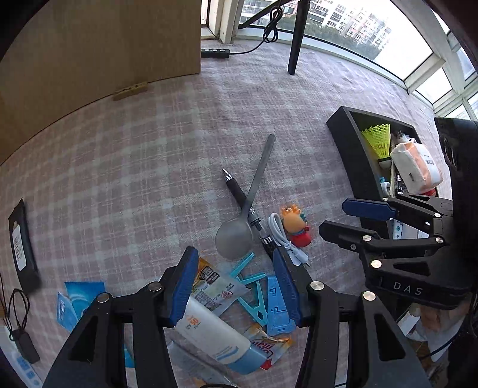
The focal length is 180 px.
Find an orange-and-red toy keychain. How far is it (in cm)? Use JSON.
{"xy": [295, 226], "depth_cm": 19.4}
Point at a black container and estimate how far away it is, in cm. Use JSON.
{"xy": [352, 161], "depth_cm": 22.7}
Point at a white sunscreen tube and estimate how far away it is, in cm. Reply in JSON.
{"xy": [208, 331], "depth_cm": 15.0}
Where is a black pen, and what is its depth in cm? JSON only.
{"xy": [239, 194], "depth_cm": 20.5}
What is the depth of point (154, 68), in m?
0.201
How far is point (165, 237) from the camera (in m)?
0.190
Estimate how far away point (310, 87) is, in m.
0.284
